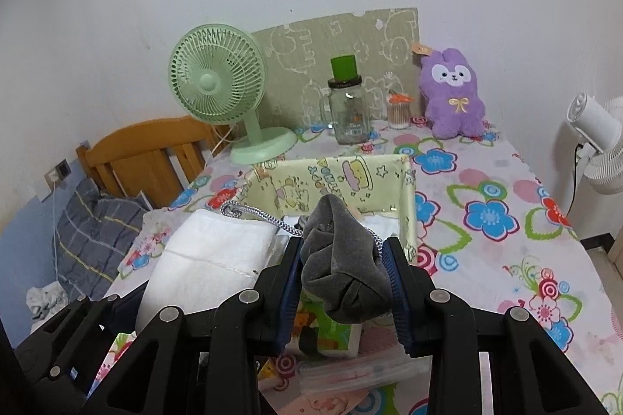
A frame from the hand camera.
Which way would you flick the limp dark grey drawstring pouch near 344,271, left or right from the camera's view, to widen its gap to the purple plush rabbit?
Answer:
left
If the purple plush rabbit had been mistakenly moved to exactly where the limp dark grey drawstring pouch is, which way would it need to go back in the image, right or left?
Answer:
right
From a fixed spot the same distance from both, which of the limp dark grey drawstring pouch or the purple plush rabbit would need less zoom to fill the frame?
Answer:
the purple plush rabbit
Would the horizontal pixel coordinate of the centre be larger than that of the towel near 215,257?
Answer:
yes
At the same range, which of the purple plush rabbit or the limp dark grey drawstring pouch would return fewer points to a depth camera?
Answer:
the limp dark grey drawstring pouch
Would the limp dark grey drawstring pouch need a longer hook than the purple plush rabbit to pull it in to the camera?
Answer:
no
